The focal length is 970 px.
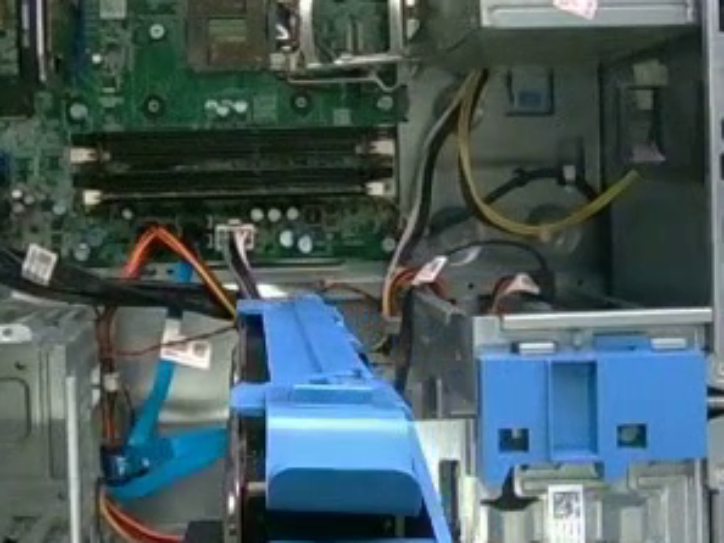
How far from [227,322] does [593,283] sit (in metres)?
0.191

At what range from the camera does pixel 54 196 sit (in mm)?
476

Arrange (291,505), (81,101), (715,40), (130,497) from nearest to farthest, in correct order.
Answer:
(291,505) → (715,40) → (130,497) → (81,101)

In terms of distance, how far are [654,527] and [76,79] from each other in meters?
0.329

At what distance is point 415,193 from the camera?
0.498 metres

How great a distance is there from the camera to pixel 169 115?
0.482 m

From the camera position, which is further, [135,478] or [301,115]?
[301,115]

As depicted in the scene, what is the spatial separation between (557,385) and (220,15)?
0.249m

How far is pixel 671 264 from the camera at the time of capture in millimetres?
412

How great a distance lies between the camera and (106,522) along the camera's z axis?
0.420m

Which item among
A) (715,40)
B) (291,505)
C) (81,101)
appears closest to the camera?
(291,505)

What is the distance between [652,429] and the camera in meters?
0.363

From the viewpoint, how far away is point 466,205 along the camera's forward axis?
1.682ft

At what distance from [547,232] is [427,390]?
0.317 feet

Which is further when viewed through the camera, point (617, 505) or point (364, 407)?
point (617, 505)

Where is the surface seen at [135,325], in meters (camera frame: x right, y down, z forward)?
(-0.109, 0.026, 0.461)

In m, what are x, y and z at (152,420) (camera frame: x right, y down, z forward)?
(-0.097, 0.068, 0.443)

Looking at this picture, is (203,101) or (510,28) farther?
(203,101)

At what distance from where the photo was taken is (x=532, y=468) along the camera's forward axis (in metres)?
0.368

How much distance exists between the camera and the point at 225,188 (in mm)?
478

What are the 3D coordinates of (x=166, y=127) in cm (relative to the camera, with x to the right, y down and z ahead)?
(-9.9, -7.3, 48.1)

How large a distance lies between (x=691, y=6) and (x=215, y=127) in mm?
230

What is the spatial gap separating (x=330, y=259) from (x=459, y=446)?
165 mm
